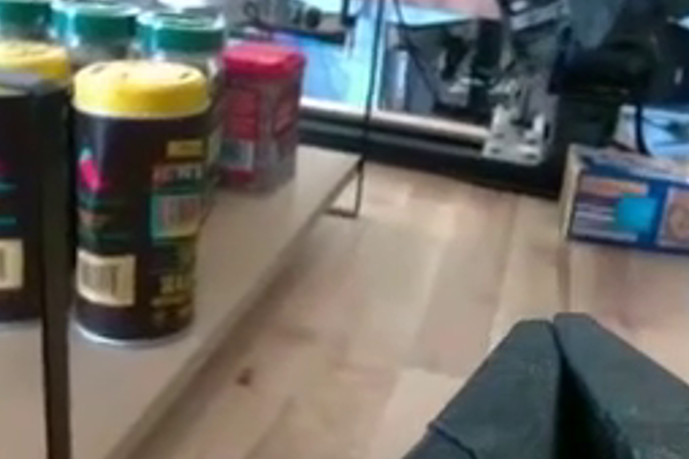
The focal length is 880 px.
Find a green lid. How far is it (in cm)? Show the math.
Location: (185, 33)
Edge pixels: (139, 33), (226, 33)
Size in pixels = 226 - 139 = 87 px
Actual size ~ 4.3 cm
Depth = focal length * actual size / size in pixels = 880 * 4.3 / 87 = 43.5 cm
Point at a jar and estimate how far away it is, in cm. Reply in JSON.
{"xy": [12, 12], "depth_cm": 44.7}
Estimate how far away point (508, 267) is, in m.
0.610
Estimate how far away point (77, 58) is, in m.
0.447
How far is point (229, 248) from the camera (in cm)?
46.9
